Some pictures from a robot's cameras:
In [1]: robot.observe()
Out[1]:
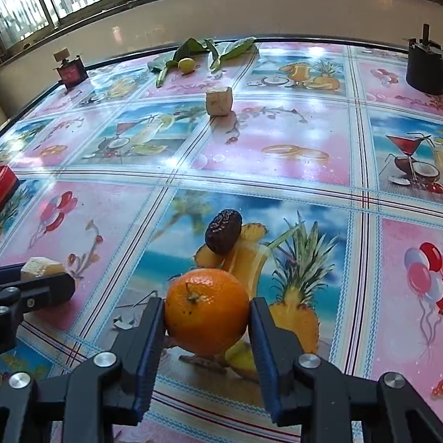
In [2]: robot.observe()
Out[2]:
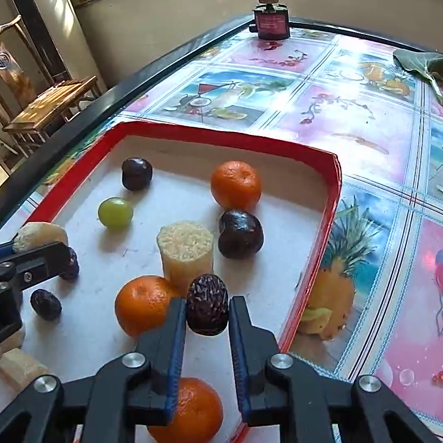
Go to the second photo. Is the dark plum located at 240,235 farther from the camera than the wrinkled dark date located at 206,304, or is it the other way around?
dark plum
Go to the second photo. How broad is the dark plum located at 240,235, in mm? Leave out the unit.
25
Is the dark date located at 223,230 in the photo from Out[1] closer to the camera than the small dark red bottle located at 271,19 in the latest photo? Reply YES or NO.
YES.
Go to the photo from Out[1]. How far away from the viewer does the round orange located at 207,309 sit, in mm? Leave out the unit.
103
